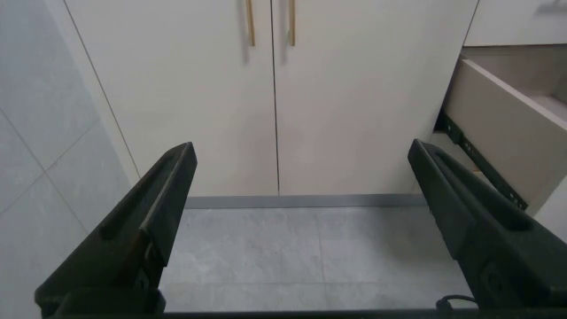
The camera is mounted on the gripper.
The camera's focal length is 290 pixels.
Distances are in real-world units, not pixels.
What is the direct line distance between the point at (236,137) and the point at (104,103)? 322 mm
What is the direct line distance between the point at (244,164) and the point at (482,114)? 572 mm
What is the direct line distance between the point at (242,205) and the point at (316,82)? 507 mm
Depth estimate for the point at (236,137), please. 754 mm
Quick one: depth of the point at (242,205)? 983 mm
